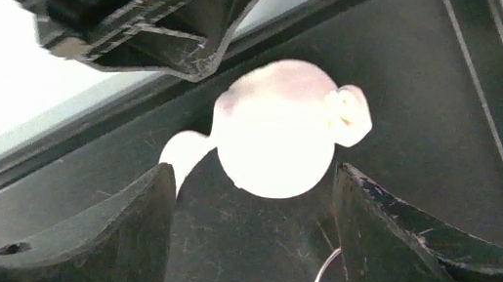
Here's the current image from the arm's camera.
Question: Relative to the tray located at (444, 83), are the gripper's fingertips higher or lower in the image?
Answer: Lower.

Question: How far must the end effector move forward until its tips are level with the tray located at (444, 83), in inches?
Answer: Approximately 3.8 inches.

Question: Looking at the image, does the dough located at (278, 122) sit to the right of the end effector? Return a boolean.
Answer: True

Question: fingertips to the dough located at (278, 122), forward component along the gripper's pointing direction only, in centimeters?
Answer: Approximately 7.1 centimeters.

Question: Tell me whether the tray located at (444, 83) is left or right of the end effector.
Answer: Right.

